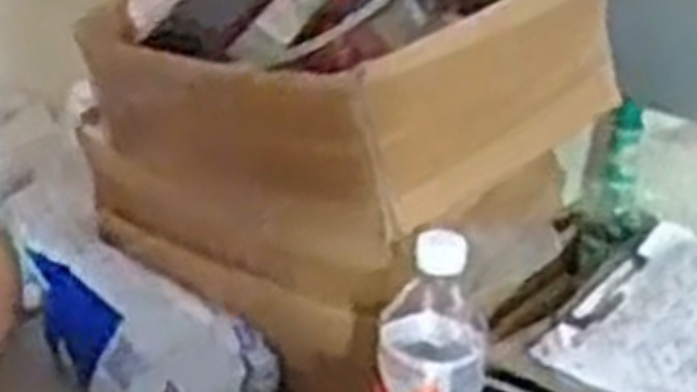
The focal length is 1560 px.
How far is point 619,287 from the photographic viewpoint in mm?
1137

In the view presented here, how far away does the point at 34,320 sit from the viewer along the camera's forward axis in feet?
4.363

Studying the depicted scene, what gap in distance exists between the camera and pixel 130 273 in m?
1.201

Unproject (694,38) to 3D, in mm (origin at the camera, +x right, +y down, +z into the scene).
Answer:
(266, -123, 1224)

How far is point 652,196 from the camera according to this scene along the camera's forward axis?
126.4 cm

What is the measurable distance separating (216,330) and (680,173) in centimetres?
38.9

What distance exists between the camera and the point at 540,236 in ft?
3.983

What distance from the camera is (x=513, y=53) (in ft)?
3.640

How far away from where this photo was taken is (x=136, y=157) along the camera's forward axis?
120.1cm

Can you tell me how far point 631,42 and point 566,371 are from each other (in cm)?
32.1

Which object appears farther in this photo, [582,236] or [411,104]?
[582,236]

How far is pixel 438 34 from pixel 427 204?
129mm

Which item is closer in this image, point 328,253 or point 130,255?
point 328,253

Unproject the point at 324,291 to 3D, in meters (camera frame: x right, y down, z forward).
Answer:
(-0.017, 0.069, 1.138)

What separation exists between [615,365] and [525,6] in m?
0.253

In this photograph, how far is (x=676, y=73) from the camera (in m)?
1.255

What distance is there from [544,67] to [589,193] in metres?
0.196

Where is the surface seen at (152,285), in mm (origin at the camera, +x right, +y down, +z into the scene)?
(-151, 69, 1196)

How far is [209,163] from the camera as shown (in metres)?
1.131

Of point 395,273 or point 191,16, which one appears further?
point 191,16

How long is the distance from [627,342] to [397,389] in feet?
0.545
